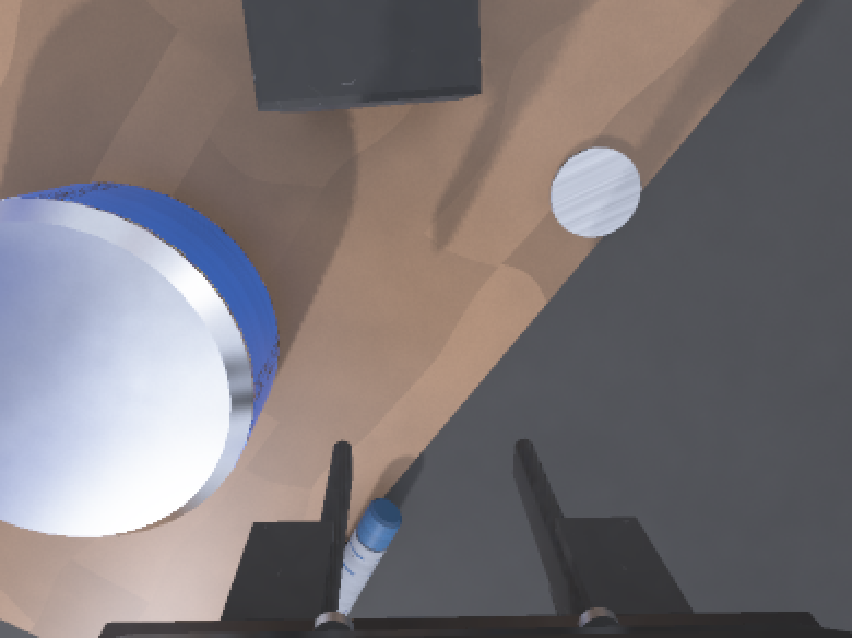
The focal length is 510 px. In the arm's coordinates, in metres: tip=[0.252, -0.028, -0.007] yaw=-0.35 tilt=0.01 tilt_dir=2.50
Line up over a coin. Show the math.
Coin: pixel (595, 191)
Spot straight below the gripper: (425, 389)
Error right in the picture ≈ 0.044 m
Error up in the picture ≈ 0.058 m
Picture right, in the arm's axes = (cos(yaw), sin(yaw)) = (cos(-0.35), sin(-0.35)) = (0.939, -0.343)
Picture up, in the arm's axes = (-sin(yaw), cos(yaw)) = (0.343, 0.939)
Move = error right × picture right + error up × picture up = 0.044 × (0.939, -0.343) + 0.058 × (0.343, 0.939) = (0.061, 0.039) m
New position = tip + move = (0.252, -0.028) + (0.061, 0.039) = (0.313, 0.011) m
Distance to move = √(0.061² + 0.039²) = 0.072 m
Lined up before the move (within 0.02 m)? 0.072 ≥ 0.02, so no
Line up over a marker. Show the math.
Marker: pixel (368, 549)
Spot straight below the gripper: (425, 389)
Error right in the picture ≈ -0.018 m
Error up in the picture ≈ -0.047 m
Picture right, in the arm's axes = (cos(yaw), sin(yaw)) = (cos(-0.35), sin(-0.35)) = (0.939, -0.343)
Picture up, in the arm's axes = (-sin(yaw), cos(yaw)) = (0.343, 0.939)
Move = error right × picture right + error up × picture up = -0.018 × (0.939, -0.343) + (-0.047) × (0.343, 0.939) = (-0.033, -0.038) m
New position = tip + move = (0.252, -0.028) + (-0.033, -0.038) = (0.219, -0.066) m
Distance to move = √((-0.033)² + (-0.038)²) = 0.050 m
Lined up before the move (within 0.02 m)? 0.050 ≥ 0.02, so no
